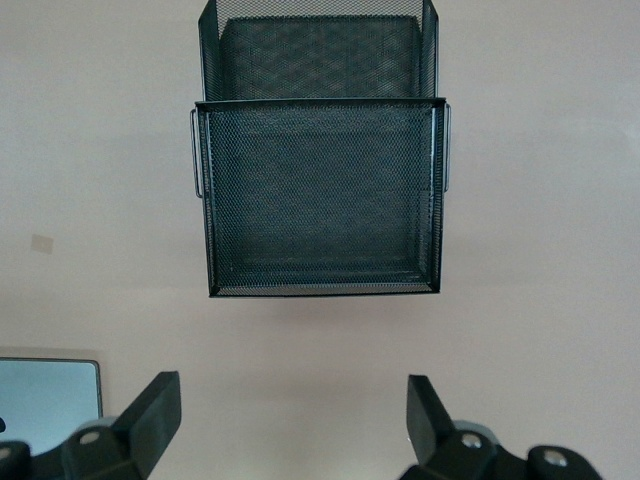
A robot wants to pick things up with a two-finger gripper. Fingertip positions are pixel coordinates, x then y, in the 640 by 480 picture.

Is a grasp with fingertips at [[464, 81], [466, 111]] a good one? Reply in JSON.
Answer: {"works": false, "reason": "misses"}

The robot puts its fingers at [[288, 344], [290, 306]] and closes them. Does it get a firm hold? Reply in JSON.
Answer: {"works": false, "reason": "misses"}

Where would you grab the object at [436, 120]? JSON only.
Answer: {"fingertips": [[322, 271], [323, 298]]}

